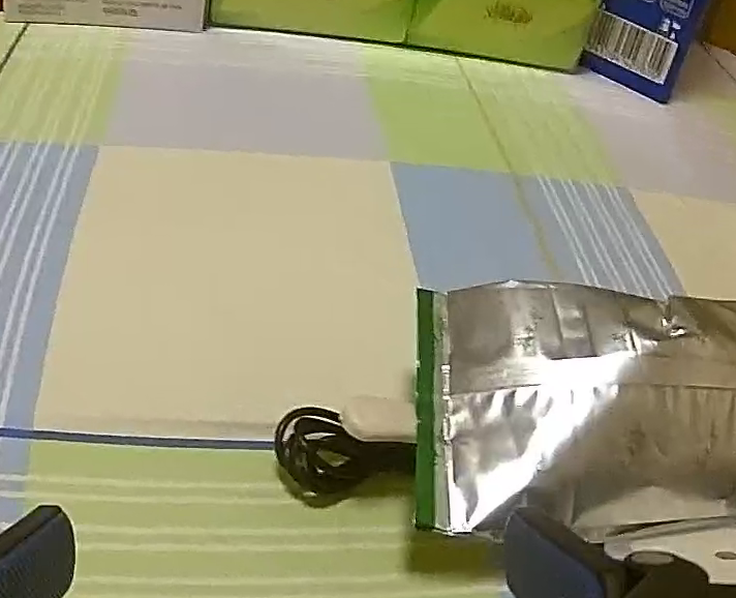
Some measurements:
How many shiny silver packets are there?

Just one

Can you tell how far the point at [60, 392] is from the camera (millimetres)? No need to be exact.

233 mm

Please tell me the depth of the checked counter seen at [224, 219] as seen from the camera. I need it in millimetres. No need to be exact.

317 mm

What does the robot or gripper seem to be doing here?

Handling a packet on a table

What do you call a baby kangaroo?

A joey

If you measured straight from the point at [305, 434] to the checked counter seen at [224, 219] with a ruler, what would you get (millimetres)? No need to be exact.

123 mm

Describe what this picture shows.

A shiny silver packet with a green edge lies partly over a coiled black cable on a checked cloth, with gripper fingers at the bottom and some boxes at the back.

